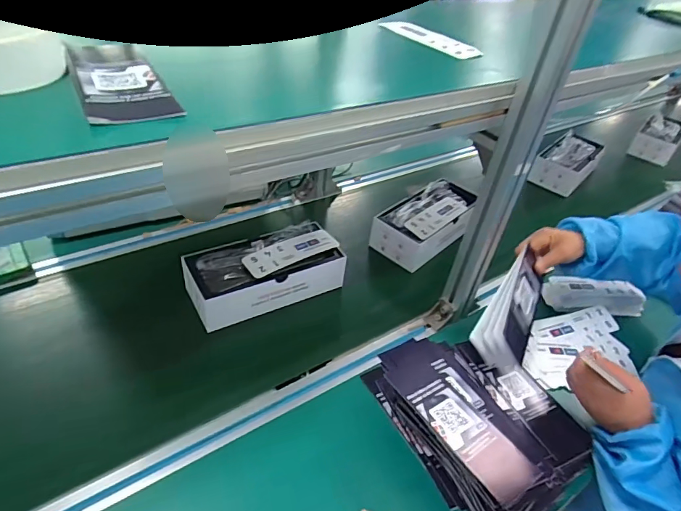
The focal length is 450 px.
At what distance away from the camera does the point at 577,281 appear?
0.883 metres

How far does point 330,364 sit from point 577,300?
49.9 cm

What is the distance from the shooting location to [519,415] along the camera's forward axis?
0.623 metres

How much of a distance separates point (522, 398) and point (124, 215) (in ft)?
2.583

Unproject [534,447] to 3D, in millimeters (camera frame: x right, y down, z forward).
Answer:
(244, 241, 568)

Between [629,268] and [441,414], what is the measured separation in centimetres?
47.0

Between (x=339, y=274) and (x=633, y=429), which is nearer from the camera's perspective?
(x=633, y=429)

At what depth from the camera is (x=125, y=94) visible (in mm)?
404

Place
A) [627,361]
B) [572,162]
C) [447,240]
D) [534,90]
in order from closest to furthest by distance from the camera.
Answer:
[534,90] → [627,361] → [447,240] → [572,162]

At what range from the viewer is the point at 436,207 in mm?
958

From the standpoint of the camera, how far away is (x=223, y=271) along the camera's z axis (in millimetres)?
747

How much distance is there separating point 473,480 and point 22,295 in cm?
77.9

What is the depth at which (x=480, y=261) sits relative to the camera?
2.379ft

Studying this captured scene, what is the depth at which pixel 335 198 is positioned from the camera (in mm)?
1089

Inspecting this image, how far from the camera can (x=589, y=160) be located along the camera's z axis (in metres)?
1.232

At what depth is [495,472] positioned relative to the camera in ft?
1.679

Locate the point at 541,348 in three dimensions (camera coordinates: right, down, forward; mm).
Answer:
(347, 160, 780)

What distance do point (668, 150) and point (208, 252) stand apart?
1.369 metres

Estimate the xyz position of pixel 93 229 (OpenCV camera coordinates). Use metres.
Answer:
(-0.481, -0.051, 0.877)

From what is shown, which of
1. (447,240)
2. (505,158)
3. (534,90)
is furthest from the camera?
(447,240)

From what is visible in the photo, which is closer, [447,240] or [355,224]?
[447,240]

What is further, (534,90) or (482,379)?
(482,379)

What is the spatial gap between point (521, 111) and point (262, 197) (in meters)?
0.606
